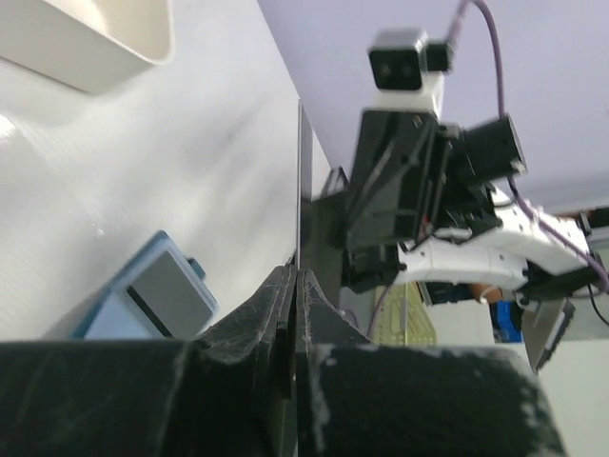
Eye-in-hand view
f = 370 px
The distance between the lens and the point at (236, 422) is 5.1 cm.
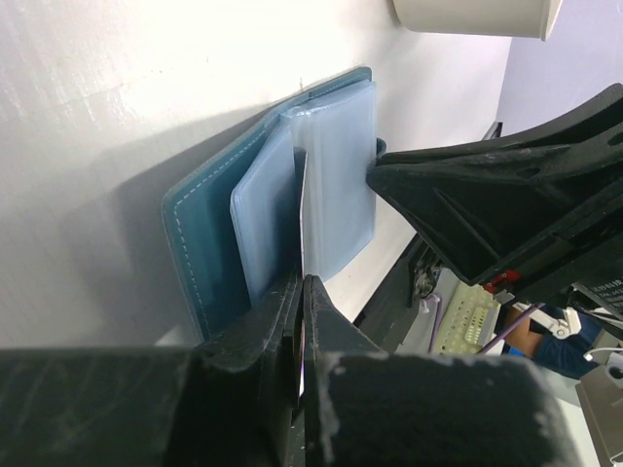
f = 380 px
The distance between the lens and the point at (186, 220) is 10.7 cm.
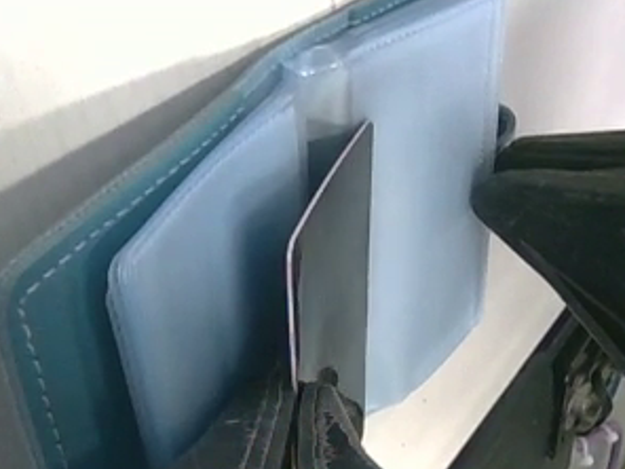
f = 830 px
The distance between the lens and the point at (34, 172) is 11.6 cm.
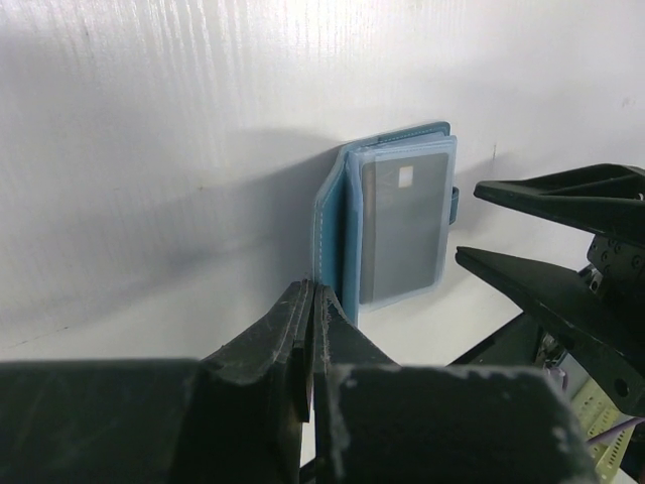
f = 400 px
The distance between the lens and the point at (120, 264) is 16.0 cm.
